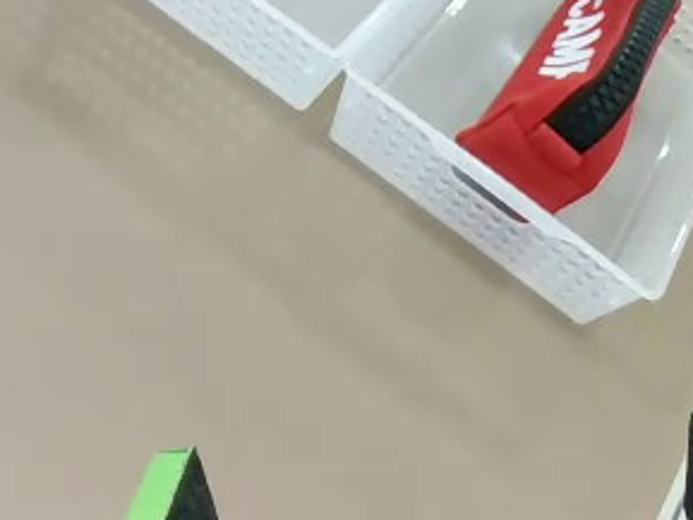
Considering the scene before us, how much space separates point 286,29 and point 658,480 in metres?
0.337

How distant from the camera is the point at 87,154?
0.467 metres

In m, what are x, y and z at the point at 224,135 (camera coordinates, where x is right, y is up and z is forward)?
(-0.071, 0.072, 0.497)

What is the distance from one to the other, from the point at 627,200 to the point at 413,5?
0.644ft

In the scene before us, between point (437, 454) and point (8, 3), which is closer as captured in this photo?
point (437, 454)

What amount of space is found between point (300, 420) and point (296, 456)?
19mm

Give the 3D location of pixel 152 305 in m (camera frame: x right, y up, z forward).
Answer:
(-0.101, -0.024, 0.445)

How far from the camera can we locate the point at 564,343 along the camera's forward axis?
0.507m

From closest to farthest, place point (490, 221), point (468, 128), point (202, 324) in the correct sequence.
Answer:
point (202, 324)
point (490, 221)
point (468, 128)

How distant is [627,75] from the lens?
0.470 meters

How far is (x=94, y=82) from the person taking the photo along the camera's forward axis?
0.487 metres

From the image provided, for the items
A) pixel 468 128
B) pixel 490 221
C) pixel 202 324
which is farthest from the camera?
pixel 468 128

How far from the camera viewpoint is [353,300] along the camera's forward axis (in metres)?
0.478

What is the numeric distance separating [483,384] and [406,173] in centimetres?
12.7

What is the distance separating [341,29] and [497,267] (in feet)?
0.603

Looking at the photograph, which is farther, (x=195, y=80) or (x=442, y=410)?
(x=195, y=80)

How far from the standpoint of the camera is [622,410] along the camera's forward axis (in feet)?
1.636

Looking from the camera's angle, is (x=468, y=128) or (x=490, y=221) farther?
(x=468, y=128)

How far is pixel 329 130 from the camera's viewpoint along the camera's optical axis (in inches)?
20.42

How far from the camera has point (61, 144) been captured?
46.5 cm

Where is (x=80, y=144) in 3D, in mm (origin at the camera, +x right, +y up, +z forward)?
(-149, 63, 469)

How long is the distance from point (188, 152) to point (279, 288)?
0.095 meters

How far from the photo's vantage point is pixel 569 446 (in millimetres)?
479
